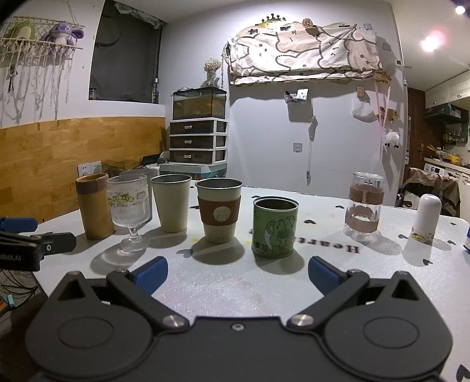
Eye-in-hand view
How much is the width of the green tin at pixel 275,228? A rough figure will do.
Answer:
It measures about 7 centimeters.
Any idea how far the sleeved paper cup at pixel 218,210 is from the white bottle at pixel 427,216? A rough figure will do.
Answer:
About 44 centimeters, straight-line.
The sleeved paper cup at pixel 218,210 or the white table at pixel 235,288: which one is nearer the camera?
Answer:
The white table is closer.
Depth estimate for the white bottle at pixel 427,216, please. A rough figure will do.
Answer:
34 centimeters, roughly.
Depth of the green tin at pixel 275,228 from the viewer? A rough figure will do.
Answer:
32 centimeters or so.
